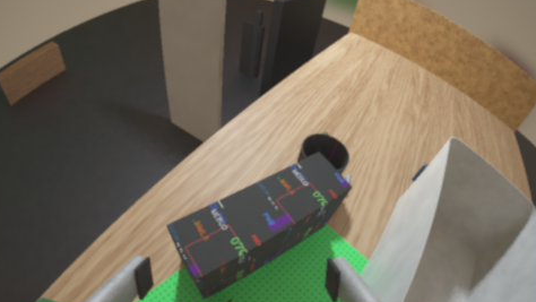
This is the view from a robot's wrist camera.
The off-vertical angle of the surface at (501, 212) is 0°.
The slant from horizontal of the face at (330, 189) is 0°.
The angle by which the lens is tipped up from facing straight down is 43°.
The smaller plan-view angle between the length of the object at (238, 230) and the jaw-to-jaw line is 33°.
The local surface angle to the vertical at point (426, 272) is 90°.
